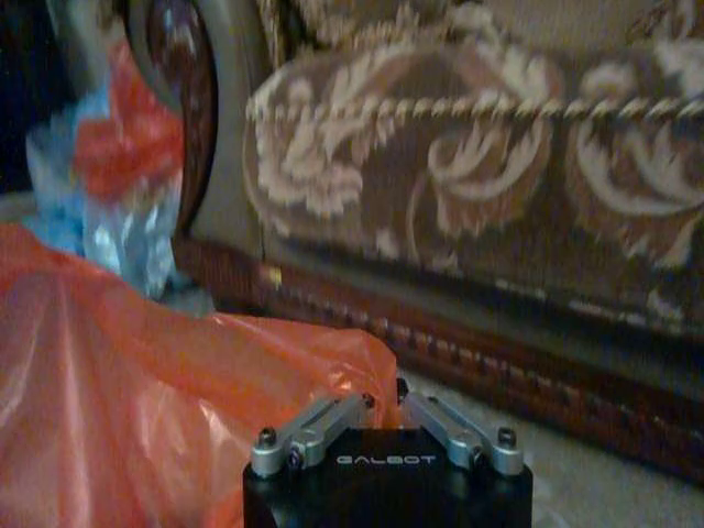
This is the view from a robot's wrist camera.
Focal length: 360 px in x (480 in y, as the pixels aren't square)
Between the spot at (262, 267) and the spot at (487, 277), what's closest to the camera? the spot at (487, 277)
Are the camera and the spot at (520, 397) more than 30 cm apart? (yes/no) yes
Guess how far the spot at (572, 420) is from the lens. 54.2 cm
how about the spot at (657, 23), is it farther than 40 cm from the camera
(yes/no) yes
